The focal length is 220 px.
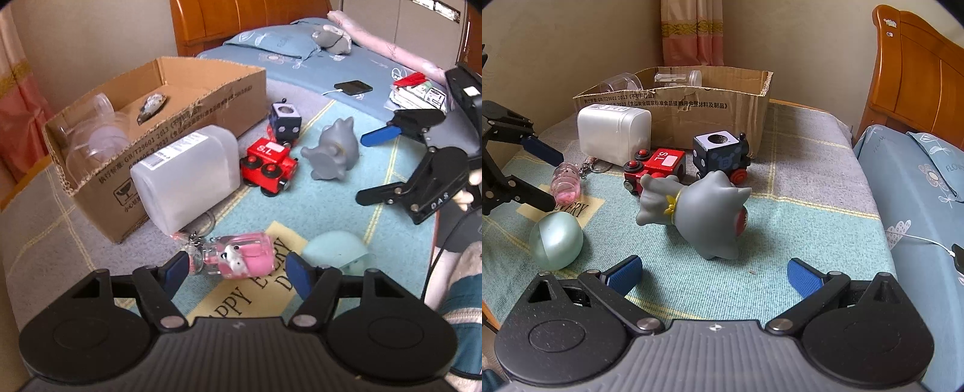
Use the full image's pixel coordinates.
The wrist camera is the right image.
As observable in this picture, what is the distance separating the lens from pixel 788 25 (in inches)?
29.07

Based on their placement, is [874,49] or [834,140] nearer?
[834,140]

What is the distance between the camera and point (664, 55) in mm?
711

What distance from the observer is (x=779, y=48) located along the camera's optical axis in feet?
2.727

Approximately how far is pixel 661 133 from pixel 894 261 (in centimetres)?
60.1

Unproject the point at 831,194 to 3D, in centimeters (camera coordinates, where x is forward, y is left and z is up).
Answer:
(21.4, -12.4, 1.3)

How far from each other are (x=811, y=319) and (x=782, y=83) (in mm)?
1138

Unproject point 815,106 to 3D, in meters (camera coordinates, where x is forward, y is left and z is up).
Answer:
(0.968, -0.512, 0.506)

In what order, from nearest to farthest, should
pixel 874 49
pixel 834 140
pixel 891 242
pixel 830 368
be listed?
1. pixel 830 368
2. pixel 834 140
3. pixel 891 242
4. pixel 874 49

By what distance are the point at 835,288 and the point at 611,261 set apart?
0.148 meters

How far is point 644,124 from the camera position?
217 mm

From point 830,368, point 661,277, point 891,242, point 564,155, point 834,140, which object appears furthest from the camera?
point 891,242

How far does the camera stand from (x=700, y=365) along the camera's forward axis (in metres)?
0.041

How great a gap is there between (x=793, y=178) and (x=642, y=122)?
17.1 centimetres

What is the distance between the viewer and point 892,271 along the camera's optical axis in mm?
143

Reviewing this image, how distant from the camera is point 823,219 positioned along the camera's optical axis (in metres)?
0.189

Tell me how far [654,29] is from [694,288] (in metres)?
0.919

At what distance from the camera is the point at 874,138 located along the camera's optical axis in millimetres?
688

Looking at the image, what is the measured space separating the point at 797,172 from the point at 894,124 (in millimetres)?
895

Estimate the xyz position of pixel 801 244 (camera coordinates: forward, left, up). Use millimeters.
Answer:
(168, -70, -30)

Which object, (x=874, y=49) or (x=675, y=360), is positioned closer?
(x=675, y=360)

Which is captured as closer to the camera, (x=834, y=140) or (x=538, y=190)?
(x=538, y=190)

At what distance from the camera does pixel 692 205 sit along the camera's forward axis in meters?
0.140
